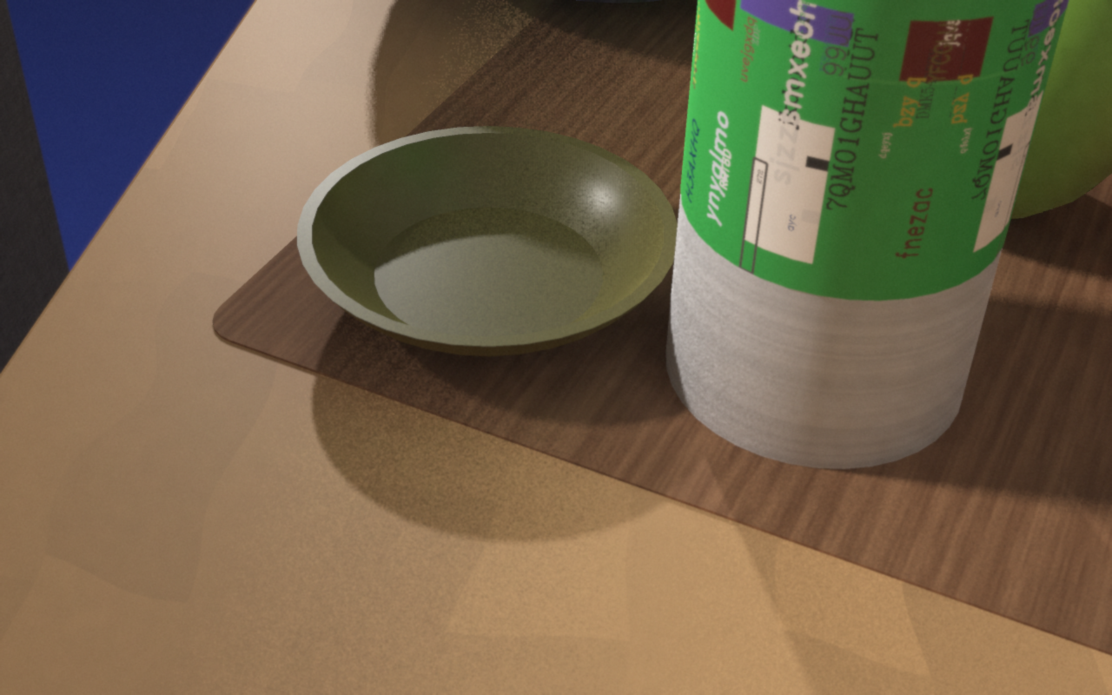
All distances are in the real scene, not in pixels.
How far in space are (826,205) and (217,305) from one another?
13.6 centimetres

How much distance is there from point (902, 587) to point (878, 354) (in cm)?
4.1

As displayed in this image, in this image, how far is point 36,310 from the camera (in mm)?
985

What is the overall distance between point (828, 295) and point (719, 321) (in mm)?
24

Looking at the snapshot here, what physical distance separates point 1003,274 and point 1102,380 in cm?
3.7

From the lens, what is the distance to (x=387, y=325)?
0.922ft

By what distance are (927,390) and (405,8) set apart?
212mm

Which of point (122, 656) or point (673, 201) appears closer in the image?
point (122, 656)

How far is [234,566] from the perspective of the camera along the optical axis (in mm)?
255

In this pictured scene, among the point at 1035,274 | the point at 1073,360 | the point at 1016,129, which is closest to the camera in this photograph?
the point at 1016,129

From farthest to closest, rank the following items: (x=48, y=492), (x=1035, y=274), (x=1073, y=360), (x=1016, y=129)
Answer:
(x=1035, y=274) → (x=1073, y=360) → (x=48, y=492) → (x=1016, y=129)

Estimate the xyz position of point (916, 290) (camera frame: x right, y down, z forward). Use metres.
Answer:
(0.061, -0.010, 0.251)

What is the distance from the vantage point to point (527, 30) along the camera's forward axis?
1.338ft

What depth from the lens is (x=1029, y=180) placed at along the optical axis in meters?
0.310

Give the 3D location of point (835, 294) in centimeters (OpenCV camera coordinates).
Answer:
(4.8, -0.9, 25.1)

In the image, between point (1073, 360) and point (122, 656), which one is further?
point (1073, 360)

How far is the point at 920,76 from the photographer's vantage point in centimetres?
22.4

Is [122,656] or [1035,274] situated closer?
[122,656]

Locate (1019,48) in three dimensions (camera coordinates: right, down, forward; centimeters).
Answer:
(7.1, -4.6, 22.6)

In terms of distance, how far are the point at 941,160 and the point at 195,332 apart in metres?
0.155

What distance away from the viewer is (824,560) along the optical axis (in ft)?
0.852

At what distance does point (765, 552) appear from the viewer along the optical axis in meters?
0.261

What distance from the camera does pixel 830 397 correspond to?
266 mm
